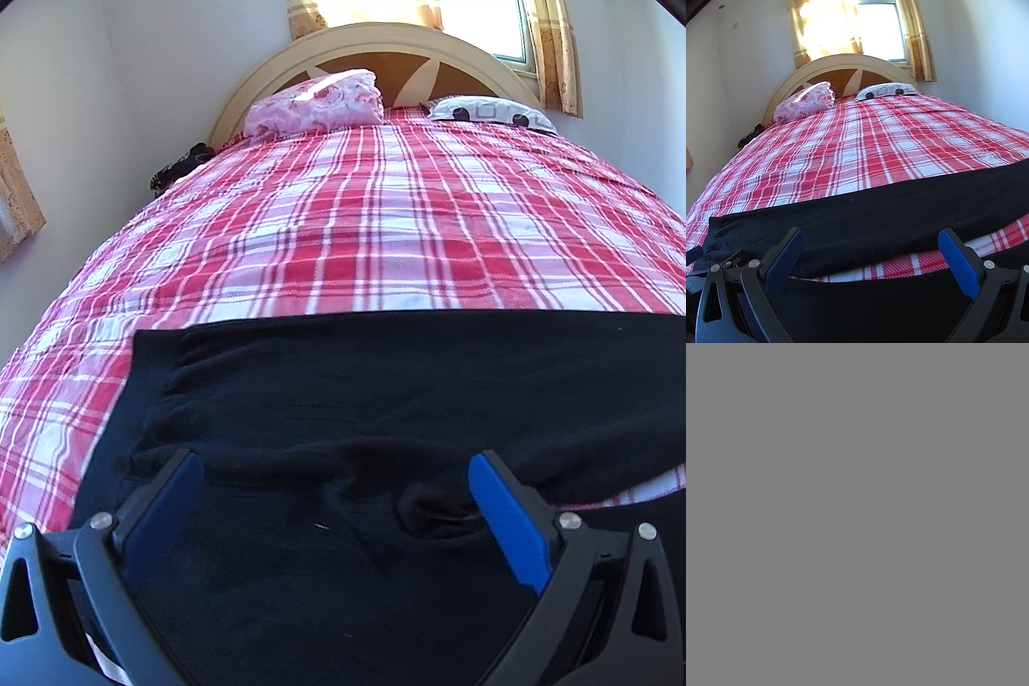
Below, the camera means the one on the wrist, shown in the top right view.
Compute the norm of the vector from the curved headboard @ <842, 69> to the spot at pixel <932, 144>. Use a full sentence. The distance from the curved headboard @ <842, 69> to the spot at pixel <932, 144> is 1451 mm.
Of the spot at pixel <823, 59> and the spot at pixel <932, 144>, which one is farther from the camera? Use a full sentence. Ranking the spot at pixel <932, 144> and the spot at pixel <823, 59> by depth, the farther comes out as the spot at pixel <823, 59>.
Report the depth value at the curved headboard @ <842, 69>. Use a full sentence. The range from the camera to the curved headboard @ <842, 69> is 1416 mm.
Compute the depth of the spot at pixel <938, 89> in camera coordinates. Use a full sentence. The distance from the camera to the spot at pixel <938, 89> is 1586 mm.
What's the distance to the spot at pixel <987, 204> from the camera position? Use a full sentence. From the lens, the spot at pixel <987, 204> is about 168 mm away.
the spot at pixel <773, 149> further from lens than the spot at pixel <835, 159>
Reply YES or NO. YES
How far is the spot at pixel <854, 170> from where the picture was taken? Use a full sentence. The spot at pixel <854, 170> has a depth from the camera of 363 mm.
